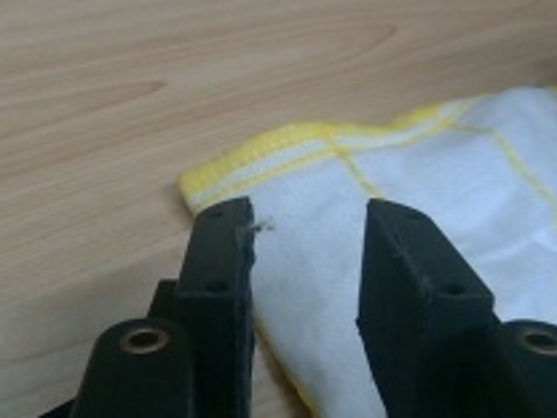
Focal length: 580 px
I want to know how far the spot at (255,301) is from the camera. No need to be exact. 13cm
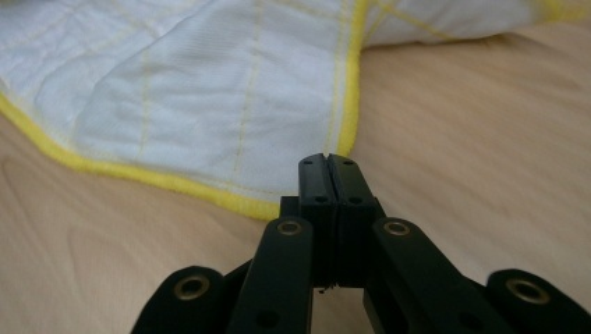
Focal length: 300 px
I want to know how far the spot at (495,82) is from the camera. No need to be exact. 17cm
